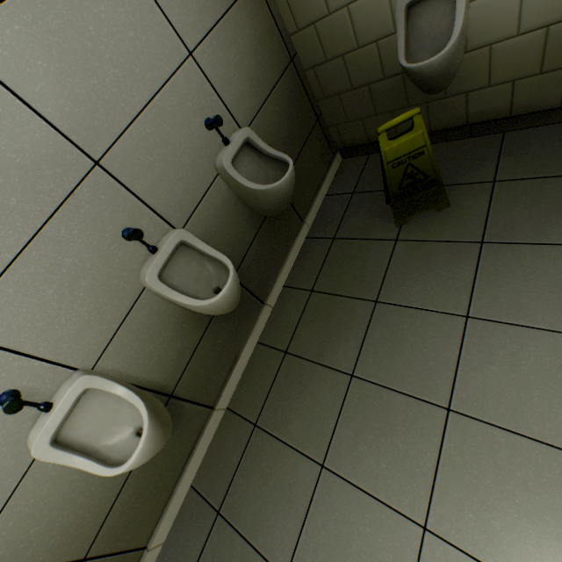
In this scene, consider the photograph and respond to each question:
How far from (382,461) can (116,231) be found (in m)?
1.70

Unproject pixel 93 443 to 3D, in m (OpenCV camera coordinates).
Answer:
(-0.87, 0.75, 1.30)

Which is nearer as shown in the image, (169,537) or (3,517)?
(3,517)

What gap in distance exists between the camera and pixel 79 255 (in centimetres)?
122

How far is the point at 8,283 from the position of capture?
41.6 inches

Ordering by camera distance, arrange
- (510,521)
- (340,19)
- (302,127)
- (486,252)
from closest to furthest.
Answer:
(510,521) → (486,252) → (340,19) → (302,127)

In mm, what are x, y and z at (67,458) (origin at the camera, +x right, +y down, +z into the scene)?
(-891, 741, 1171)

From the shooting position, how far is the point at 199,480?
1807 mm

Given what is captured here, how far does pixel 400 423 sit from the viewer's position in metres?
1.43

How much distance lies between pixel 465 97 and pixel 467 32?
1.29ft

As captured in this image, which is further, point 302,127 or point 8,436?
point 302,127

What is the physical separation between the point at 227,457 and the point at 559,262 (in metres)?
2.18

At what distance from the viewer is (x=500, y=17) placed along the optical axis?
1.56 metres

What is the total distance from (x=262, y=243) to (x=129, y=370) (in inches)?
46.3

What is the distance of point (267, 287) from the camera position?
2207 millimetres

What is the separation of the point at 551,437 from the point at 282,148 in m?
2.22

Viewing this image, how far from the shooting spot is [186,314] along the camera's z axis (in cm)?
167

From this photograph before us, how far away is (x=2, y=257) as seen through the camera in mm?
1036

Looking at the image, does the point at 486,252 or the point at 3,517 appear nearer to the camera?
the point at 3,517

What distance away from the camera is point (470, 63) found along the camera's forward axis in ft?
5.85

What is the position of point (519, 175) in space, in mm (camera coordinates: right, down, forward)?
(1525, -677, 1798)

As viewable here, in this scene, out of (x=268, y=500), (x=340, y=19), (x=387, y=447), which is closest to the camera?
(x=387, y=447)

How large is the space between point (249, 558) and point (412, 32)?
3.13 metres
